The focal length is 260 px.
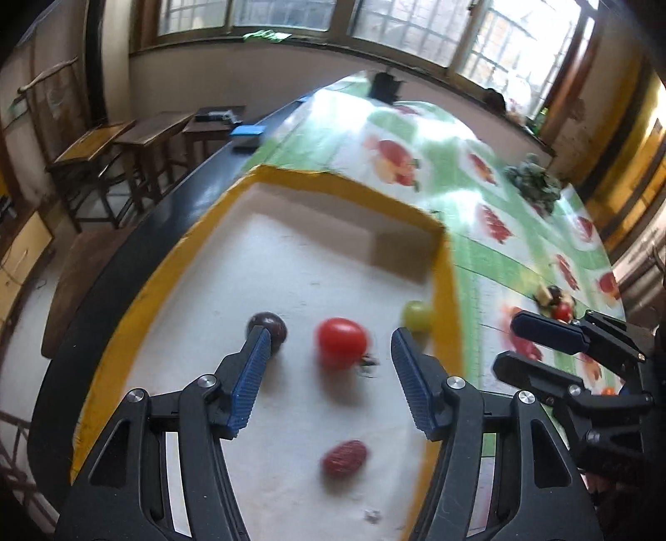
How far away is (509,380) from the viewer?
0.100 meters

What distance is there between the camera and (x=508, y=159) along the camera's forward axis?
110.3 centimetres

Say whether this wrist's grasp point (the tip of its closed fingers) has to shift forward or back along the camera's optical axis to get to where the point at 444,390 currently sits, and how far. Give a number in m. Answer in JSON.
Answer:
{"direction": "back", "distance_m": 0.058}

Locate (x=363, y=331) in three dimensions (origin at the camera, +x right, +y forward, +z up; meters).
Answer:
(0.021, 0.159, -0.037)

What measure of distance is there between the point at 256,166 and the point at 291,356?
16.3 centimetres

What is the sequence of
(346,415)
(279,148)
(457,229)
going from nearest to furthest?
(346,415), (279,148), (457,229)

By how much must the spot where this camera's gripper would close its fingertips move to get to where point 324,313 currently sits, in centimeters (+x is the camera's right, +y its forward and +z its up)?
(-0.3, 5.5, 0.5)

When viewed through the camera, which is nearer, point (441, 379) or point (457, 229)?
point (441, 379)

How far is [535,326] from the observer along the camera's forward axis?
120mm

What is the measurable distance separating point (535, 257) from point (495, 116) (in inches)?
45.51

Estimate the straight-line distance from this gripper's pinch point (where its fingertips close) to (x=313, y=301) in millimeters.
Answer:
62

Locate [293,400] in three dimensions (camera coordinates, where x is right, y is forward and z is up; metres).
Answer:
(-0.023, 0.145, -0.080)

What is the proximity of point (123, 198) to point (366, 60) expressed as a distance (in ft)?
5.119

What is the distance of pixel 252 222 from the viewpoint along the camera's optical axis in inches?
8.46

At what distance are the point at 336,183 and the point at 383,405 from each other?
0.182 metres

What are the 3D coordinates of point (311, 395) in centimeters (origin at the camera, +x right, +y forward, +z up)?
(-1.2, 15.0, -7.8)

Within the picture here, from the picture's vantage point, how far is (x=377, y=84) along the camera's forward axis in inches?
15.37

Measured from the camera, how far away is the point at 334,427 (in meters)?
0.140

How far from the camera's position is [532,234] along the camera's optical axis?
1.207ft

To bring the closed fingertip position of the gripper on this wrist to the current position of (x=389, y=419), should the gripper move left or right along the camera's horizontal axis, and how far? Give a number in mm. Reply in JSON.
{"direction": "right", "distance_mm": 41}

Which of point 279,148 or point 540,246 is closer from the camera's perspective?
point 279,148

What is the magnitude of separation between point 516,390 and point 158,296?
30.5 cm

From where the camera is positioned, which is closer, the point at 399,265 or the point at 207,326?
the point at 207,326

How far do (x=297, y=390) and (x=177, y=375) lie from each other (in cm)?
7.9

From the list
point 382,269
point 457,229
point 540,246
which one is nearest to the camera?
point 382,269

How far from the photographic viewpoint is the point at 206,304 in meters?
0.164

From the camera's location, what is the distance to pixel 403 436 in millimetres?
143
